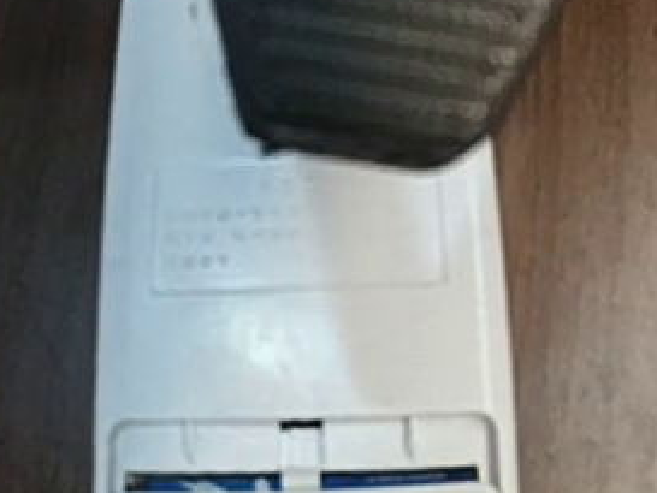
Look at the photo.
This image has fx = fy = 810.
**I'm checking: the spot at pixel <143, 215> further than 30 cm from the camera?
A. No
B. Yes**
A. No

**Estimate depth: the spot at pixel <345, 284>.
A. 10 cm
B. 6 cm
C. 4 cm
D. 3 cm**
A. 10 cm

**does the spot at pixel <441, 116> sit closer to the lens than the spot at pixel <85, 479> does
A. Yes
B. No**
A. Yes

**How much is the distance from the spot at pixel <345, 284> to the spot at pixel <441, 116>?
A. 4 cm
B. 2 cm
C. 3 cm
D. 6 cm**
D. 6 cm

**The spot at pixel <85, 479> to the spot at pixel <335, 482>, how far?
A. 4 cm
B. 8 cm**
A. 4 cm

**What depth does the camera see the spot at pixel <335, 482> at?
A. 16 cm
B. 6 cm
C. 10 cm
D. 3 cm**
C. 10 cm

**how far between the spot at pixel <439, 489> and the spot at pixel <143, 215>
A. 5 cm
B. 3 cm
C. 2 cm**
A. 5 cm

